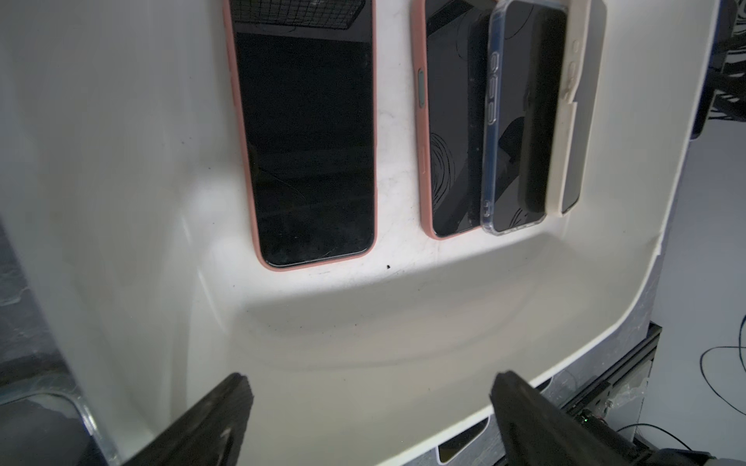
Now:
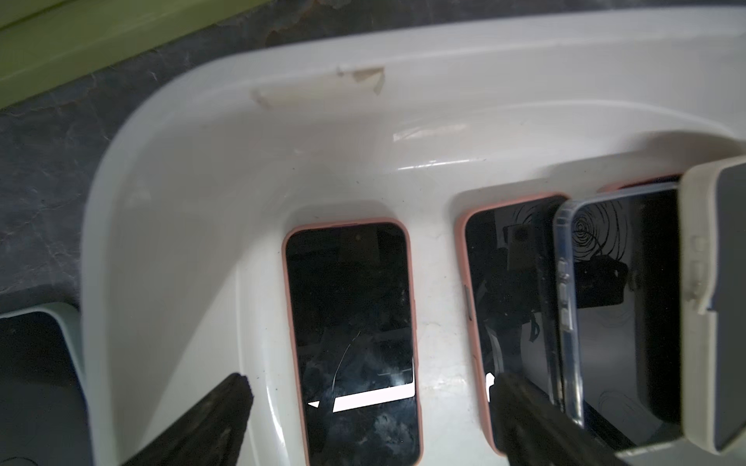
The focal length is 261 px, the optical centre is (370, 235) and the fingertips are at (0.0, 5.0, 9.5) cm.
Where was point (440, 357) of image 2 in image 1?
[391, 151]
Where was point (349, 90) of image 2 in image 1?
out of view
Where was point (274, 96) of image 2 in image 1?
out of view
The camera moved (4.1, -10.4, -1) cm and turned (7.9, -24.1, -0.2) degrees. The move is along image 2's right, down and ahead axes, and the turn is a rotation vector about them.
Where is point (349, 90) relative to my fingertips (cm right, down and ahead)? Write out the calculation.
Match in image 1: out of view, so can't triangulate
Depth by eye ≈ 8.7 cm
Right of the camera ≈ -0.7 cm
Down from the camera ≈ -4.6 cm
Offset = (right, down, depth) - fingertips = (-0.7, -4.6, 8.7) - (0.0, 5.0, 9.5) = (-0.7, -9.6, -0.8) cm
Is that point where the fingertips would close? no
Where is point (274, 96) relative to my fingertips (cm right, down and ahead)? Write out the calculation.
Match in image 1: out of view, so can't triangulate
Depth by eye ≈ 8.4 cm
Right of the camera ≈ -3.1 cm
Down from the camera ≈ -4.2 cm
Offset = (right, down, depth) - fingertips = (-3.1, -4.2, 8.4) - (0.0, 5.0, 9.5) = (-3.1, -9.2, -1.1) cm
Is that point where the fingertips would close? no
